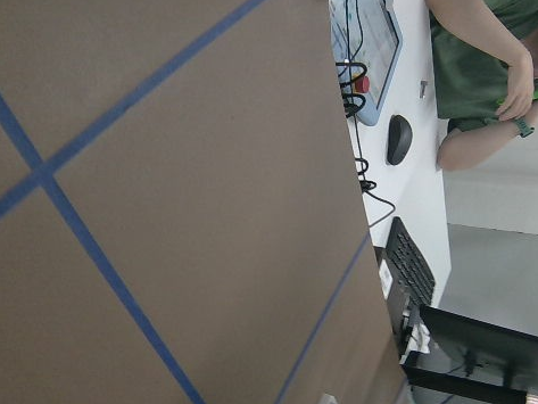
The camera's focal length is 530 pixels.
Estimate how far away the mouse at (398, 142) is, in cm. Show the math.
True span ≈ 10.5 cm
Endpoints: (397, 164), (401, 116)
Span in pixels = √((401 - 397)² + (164 - 116)²) = 48 px
Distance from the camera = focal length × true span / span in pixels = 530 × 10.5 / 48 = 115.9 cm
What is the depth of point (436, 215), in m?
1.55
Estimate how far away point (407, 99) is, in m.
1.21
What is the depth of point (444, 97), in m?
1.47
